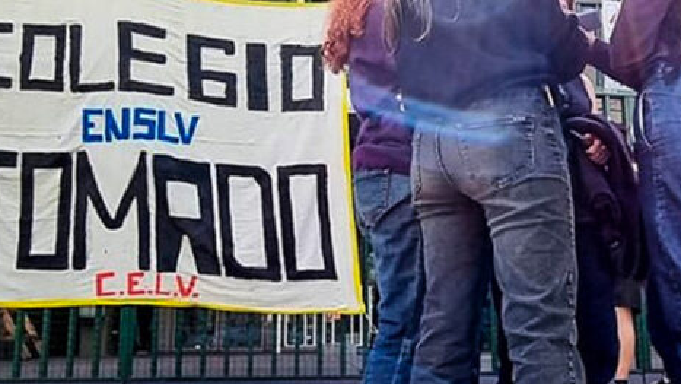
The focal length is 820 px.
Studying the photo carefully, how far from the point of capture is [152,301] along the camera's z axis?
4686 millimetres

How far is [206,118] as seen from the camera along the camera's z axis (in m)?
4.97

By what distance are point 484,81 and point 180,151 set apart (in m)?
3.16

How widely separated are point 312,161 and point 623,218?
2.84m

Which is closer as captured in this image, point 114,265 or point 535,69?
point 535,69

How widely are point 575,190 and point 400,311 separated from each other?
629 millimetres

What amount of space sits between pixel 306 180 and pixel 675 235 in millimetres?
3090

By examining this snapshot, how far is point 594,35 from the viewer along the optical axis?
250cm

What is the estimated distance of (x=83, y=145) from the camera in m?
4.83

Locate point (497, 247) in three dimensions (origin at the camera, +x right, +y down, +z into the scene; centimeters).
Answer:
(38, 13, 198)

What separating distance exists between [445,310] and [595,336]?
754 millimetres

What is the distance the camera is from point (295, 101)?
16.6 feet

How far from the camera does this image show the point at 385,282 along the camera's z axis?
8.25 ft

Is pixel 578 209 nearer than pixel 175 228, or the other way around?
pixel 578 209

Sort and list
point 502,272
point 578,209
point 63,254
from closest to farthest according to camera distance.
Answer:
point 502,272
point 578,209
point 63,254

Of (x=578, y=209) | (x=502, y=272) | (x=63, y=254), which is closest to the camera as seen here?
(x=502, y=272)

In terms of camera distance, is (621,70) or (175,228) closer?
(621,70)

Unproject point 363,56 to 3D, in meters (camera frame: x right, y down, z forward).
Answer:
(0.07, -0.43, 2.57)

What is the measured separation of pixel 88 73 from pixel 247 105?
950mm

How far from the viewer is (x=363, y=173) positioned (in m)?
2.60

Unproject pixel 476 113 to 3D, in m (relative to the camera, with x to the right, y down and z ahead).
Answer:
(0.33, -0.19, 2.01)

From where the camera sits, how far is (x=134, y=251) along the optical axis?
474cm

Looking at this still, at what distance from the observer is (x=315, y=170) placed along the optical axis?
4974 millimetres
